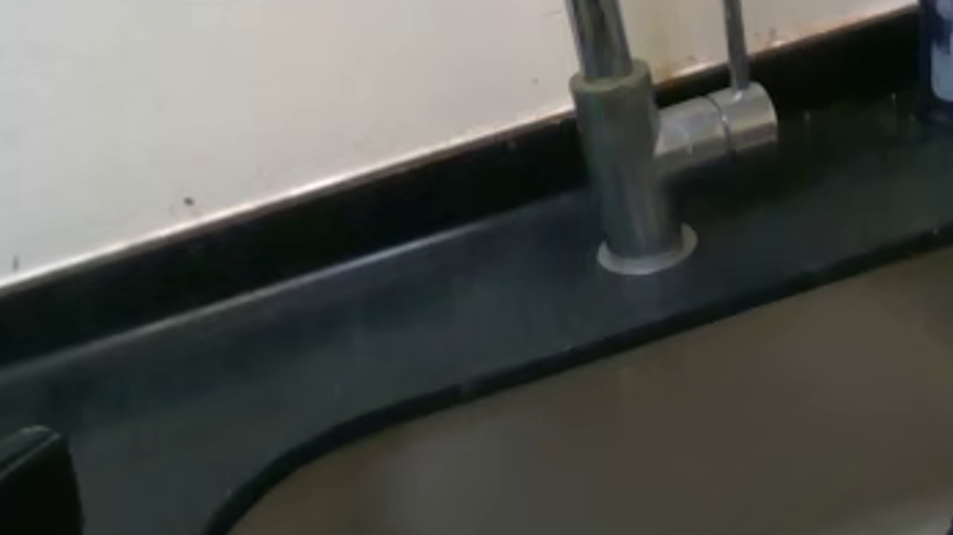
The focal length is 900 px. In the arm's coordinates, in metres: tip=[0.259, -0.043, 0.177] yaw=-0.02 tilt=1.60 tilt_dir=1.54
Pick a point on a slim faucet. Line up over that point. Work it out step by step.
Slim faucet: at (586, 12)
Where the gripper would land: below the image
Error right in the image ≈ 0.014 m
Error up in the image ≈ 0.302 m
Image right, in the arm's axes = (cos(yaw), sin(yaw)) = (cos(-0.02), sin(-0.02)) = (1.000, -0.020)
Image up, in the arm's axes = (-sin(yaw), cos(yaw)) = (0.020, 1.000)
Move = error right × image right + error up × image up = 0.014 × (1.000, -0.020) + 0.302 × (0.020, 1.000) = (0.020, 0.302) m
Target = tip + move = (0.259, -0.043) + (0.020, 0.302) = (0.279, 0.259) m
Distance to move = √(0.020² + 0.302²) = 0.303 m
Lined up before the move (within 0.02 m)? 0.303 ≥ 0.02, so no
